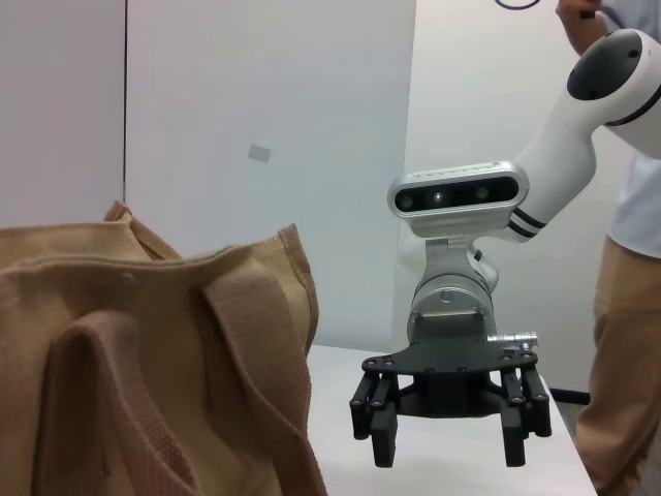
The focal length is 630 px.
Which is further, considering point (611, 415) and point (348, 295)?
point (611, 415)

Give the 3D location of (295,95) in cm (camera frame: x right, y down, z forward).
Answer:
(-3.7, -20.8, 84.3)

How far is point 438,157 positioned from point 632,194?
1131mm

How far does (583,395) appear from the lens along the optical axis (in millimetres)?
2336

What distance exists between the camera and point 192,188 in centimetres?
87.9

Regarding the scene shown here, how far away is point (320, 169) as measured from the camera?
0.849m

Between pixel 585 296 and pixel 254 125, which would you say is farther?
pixel 585 296

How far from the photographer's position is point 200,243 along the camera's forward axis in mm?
886

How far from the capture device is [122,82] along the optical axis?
858mm

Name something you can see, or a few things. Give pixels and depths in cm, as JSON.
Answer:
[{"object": "bag", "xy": [156, 362], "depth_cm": 25.1}, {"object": "person", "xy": [630, 311], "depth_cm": 113.7}]

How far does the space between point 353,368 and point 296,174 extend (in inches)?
10.67

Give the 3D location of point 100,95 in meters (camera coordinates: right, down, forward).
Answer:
(-0.283, -0.197, 0.805)

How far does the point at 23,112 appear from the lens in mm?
662

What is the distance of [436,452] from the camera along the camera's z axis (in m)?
0.575

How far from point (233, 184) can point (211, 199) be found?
1.55 inches

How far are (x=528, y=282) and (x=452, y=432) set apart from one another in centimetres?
179.5

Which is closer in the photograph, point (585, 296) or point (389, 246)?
point (389, 246)

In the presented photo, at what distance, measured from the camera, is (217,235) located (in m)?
0.881
